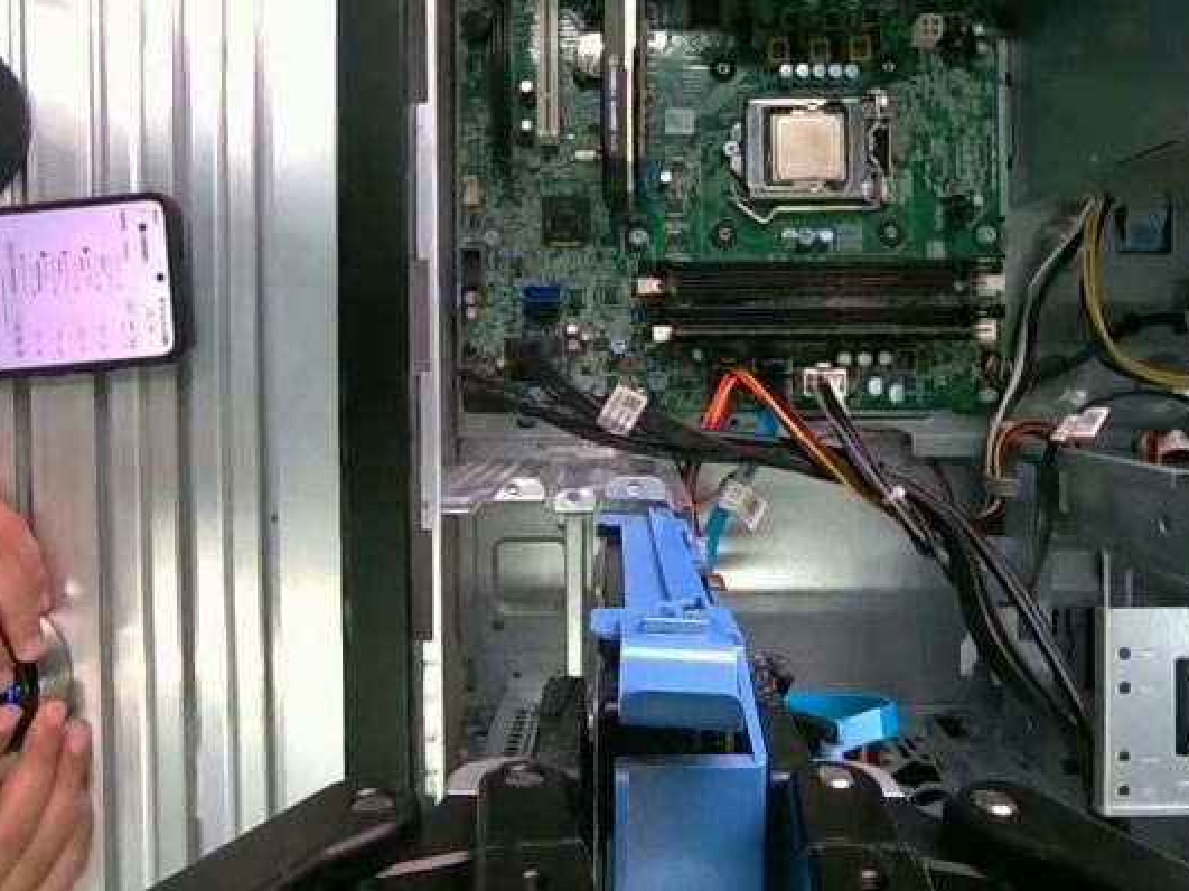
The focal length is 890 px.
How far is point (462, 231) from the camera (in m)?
0.399
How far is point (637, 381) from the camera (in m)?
0.397
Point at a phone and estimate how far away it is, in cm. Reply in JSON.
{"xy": [61, 285], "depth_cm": 40.7}
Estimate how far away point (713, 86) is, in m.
0.398
